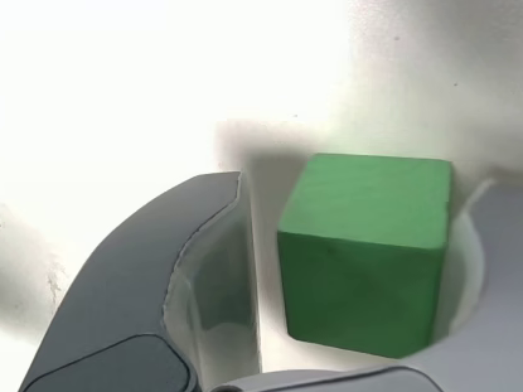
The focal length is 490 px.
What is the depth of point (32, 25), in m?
0.158
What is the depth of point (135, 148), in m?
0.174
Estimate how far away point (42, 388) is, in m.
0.069
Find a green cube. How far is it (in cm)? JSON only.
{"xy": [367, 251], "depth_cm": 11.1}
